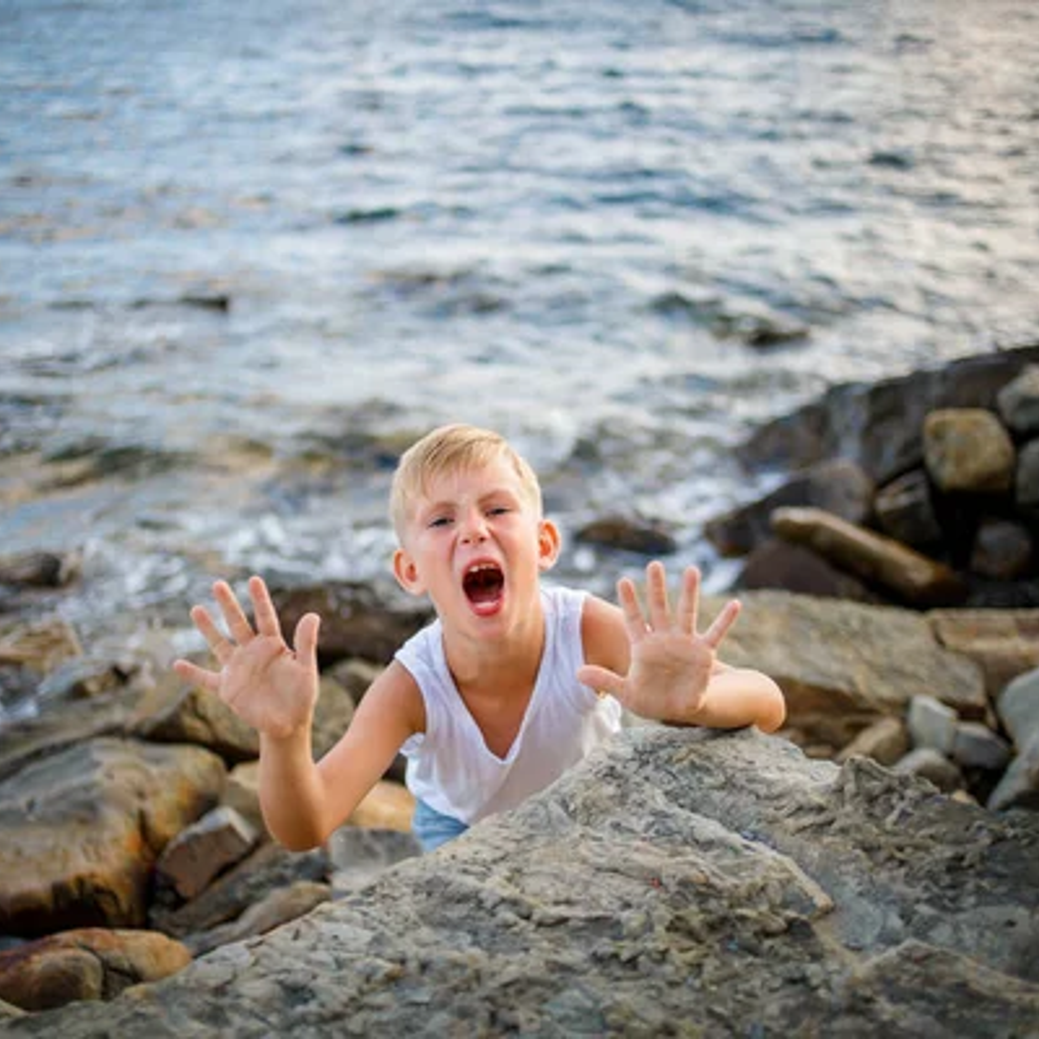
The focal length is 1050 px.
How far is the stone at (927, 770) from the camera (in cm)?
335.0
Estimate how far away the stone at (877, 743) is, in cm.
353.1
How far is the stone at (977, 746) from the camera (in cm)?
342.7
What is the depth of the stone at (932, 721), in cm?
353.9
